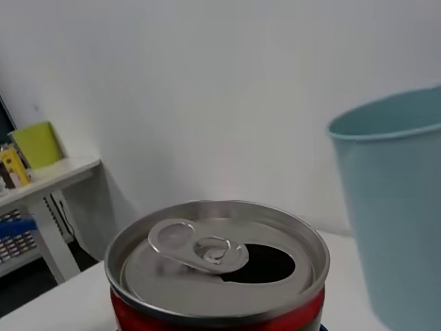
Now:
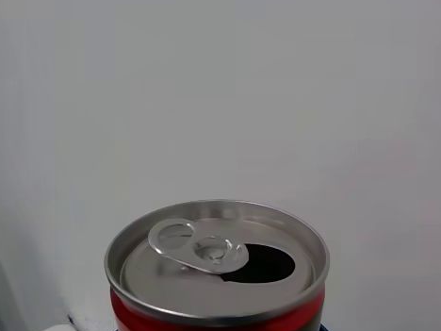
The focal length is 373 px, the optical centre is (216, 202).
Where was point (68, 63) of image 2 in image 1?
out of view
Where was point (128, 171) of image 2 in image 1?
[261, 18]
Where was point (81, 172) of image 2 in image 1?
[214, 48]
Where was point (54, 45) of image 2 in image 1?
out of view
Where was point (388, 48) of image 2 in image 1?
out of view
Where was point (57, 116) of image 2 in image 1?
[189, 11]
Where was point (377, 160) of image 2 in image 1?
out of view
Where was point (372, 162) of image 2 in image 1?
out of view
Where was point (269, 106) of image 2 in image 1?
out of view
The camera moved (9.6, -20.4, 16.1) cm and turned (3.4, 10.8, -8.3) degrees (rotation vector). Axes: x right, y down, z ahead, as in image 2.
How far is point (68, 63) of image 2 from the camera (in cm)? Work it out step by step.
Same point in image 1: out of view, so can't triangulate
Depth by eye ≈ 45.1 cm
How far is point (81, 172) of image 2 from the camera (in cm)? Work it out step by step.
Same point in image 1: (214, 48)
Lens distortion: small
With the camera's turn undone = (214, 48) rotated by (-3.4, -10.8, 8.3) degrees = (165, 68)
Disparity in y = 68 − 172 = -104 px
Pixels from centre = 68 − 202 = -134 px
Depth = (focal length × move down − pixels from centre × move ahead) / disparity = (373 × (-20.4) − (-134) × 16.1) / (-104) = (-7609.2 − (-2157.4)) / (-104) = -5451.8 / (-104) = 52.4 cm
